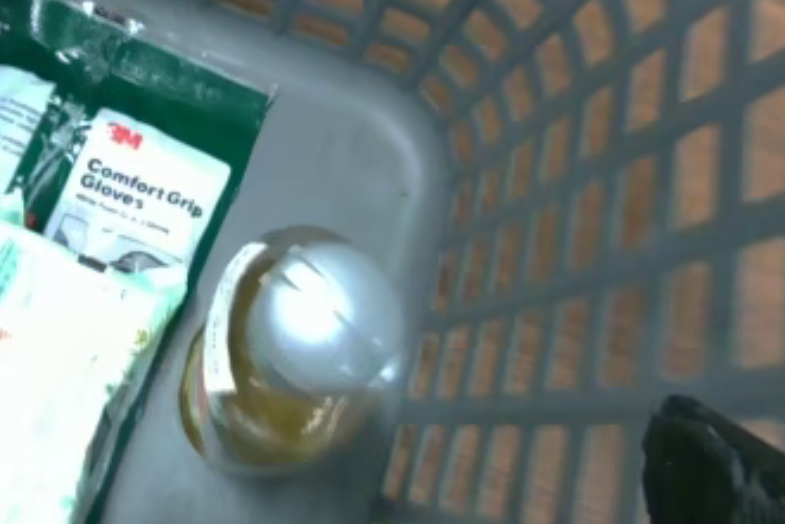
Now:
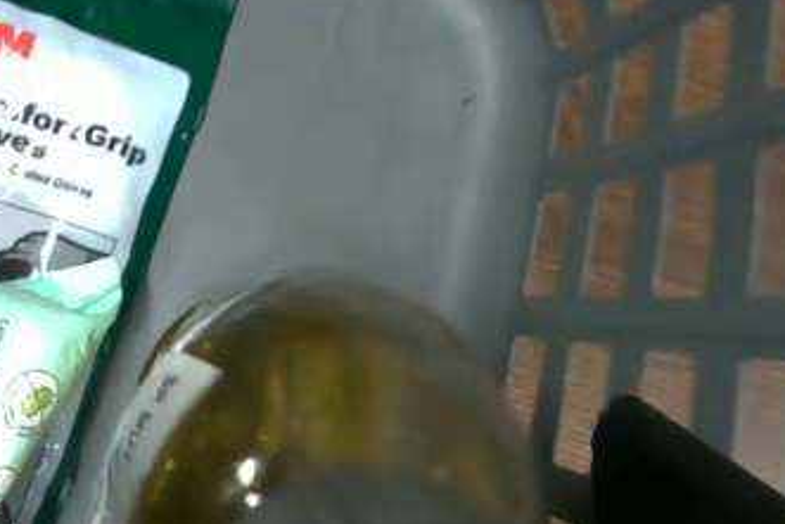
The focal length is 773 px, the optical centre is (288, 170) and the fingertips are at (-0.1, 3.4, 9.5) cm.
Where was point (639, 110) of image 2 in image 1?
[491, 197]
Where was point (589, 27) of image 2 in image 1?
[470, 150]
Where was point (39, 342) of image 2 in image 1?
[143, 304]
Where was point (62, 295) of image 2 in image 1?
[152, 284]
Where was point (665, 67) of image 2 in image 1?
[504, 173]
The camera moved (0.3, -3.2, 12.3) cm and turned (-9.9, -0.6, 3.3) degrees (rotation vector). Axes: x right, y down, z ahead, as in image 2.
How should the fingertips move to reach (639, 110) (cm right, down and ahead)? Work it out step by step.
In image 1: (491, 197)
Lens distortion: small
Without the rotation = (491, 197) rotated by (9.9, 0.6, -3.3) degrees = (499, 50)
Shift in x = 499 - 639 = -140 px
Pixels from centre = 499 - 288 = 211 px
Depth = (focal length · move right - pixels from centre · move ahead) / shift = (773 · 0.3 - 211 · 12.3) / (-140) = (231.9 - 2595.3) / (-140) = -2363.4 / (-140) = 16.9 cm
Right of the camera = (x - centre x) · depth / focal length = (639 - 288) · 16.9 / 773 = 7.7 cm
Down from the camera = (y - centre y) · depth / focal length = (110 - 170) · 16.9 / 773 = -1.3 cm
From the fingertips = (right, down, depth) - fingertips = (7.7, -1.3, 16.9) - (-0.1, 3.4, 9.5) = (7.8, -4.7, 7.4) cm
Would closing now pinch that exact spot? no
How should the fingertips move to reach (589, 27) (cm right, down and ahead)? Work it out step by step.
In image 1: (470, 150)
Lens distortion: small
Without the rotation = (470, 150) rotated by (9.9, 0.6, -3.3) degrees = (477, 3)
Shift in x = 477 - 589 = -112 px
Pixels from centre = 477 - 288 = 189 px
Depth = (focal length · move right - pixels from centre · move ahead) / shift = (773 · 0.3 - 189 · 12.3) / (-112) = (231.9 - 2324.7) / (-112) = -2092.8 / (-112) = 18.7 cm
Right of the camera = (x - centre x) · depth / focal length = (589 - 288) · 18.7 / 773 = 7.3 cm
Down from the camera = (y - centre y) · depth / focal length = (27 - 170) · 18.7 / 773 = -3.5 cm
From the fingertips = (right, down, depth) - fingertips = (7.3, -3.5, 18.7) - (-0.1, 3.4, 9.5) = (7.4, -6.9, 9.2) cm
Would closing now pinch that exact spot? no
